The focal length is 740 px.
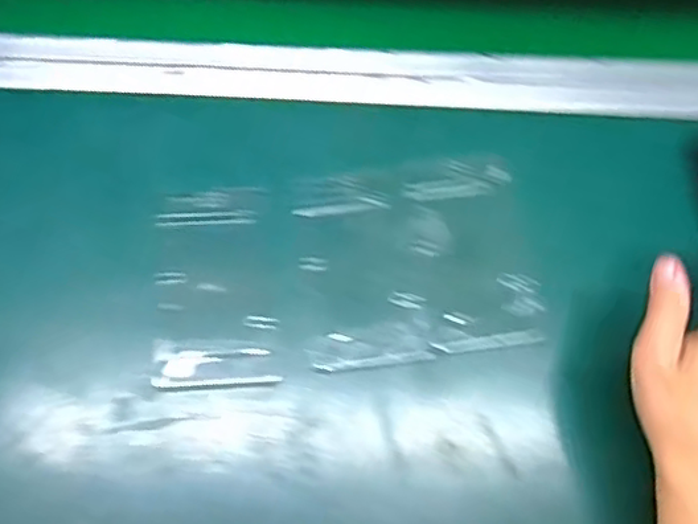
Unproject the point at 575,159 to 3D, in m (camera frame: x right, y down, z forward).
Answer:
(0.158, -0.072, 0.529)

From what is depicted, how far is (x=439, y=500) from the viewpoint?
0.444 metres

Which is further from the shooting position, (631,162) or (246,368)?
(631,162)

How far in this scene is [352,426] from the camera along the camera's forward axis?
457 millimetres

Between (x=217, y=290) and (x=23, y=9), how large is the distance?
444mm

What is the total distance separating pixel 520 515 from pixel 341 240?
0.201 m

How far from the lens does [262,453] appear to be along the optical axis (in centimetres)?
44.9

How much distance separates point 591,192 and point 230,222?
24.9 cm

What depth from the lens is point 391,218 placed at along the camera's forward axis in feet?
1.639

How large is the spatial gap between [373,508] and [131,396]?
16.1 centimetres

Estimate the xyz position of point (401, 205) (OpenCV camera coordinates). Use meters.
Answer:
(0.035, -0.038, 0.501)

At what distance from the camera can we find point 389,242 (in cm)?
49.6

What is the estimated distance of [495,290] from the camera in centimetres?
49.6

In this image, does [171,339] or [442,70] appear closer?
[171,339]

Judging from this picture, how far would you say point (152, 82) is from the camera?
1.731 feet

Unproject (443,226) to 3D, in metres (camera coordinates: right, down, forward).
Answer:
(0.063, -0.024, 0.505)

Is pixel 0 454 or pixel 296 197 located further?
pixel 296 197

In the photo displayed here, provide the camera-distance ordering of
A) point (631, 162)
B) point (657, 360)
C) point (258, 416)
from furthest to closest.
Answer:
point (631, 162)
point (258, 416)
point (657, 360)

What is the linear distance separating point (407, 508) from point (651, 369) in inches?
6.26

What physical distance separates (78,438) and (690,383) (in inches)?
13.56

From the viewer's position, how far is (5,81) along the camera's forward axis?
1.693ft

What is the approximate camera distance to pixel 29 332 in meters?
0.452

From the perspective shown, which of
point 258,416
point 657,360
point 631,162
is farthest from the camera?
point 631,162
